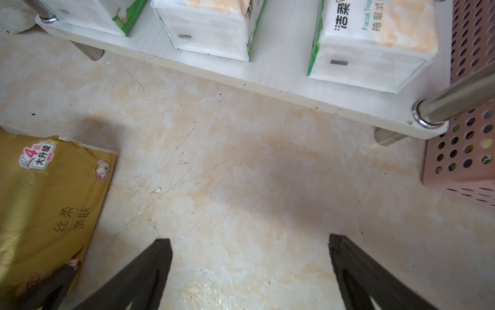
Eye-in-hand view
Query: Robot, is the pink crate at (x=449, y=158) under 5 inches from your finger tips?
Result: No.
